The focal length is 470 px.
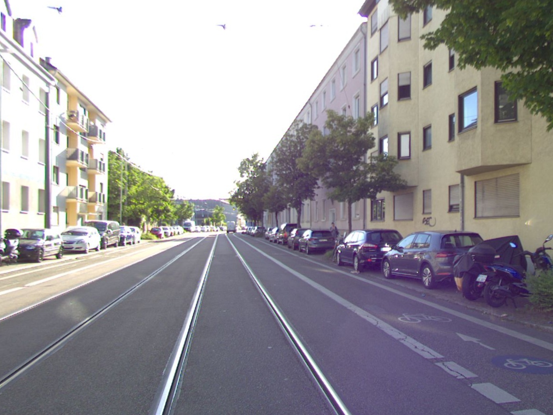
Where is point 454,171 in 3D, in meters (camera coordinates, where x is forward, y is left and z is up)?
(15.22, -6.01, 1.20)

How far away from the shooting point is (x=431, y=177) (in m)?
19.2

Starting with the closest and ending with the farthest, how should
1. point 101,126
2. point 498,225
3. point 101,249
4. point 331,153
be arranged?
point 498,225, point 331,153, point 101,249, point 101,126

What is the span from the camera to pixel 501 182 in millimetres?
14281

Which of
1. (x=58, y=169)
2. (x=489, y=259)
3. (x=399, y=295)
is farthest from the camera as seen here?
(x=58, y=169)

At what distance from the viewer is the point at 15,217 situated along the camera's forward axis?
1087 inches

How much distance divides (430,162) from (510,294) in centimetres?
1178

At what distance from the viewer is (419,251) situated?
11886mm

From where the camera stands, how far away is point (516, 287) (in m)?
8.40

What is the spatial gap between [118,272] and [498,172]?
13.1 m

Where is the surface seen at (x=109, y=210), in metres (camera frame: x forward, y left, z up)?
(56.66, 19.15, -0.35)

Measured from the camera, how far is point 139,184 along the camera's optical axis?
6351 cm

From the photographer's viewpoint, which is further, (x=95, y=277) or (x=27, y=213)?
(x=27, y=213)

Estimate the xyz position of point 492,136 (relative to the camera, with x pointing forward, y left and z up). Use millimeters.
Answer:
(13451, -6487, 2077)

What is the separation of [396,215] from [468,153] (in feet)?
29.8

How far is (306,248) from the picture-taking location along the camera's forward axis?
89.8 feet

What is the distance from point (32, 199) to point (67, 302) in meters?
22.7

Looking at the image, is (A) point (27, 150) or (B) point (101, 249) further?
(B) point (101, 249)

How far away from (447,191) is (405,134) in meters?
4.35

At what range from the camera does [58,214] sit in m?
35.4

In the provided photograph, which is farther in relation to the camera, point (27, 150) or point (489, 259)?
point (27, 150)

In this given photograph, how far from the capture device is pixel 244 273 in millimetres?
15990

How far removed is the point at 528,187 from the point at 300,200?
2289 centimetres
